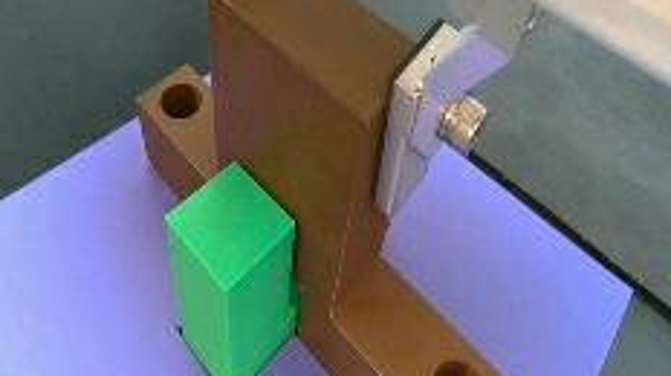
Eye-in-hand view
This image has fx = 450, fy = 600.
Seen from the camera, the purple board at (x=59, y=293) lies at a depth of 19 centimeters.
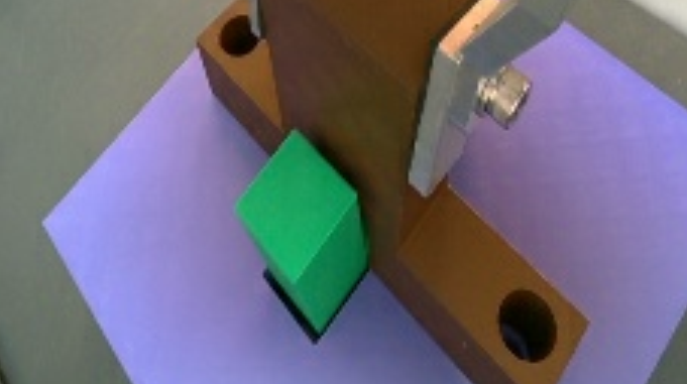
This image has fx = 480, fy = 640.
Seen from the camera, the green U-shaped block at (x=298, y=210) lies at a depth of 16 centimeters.
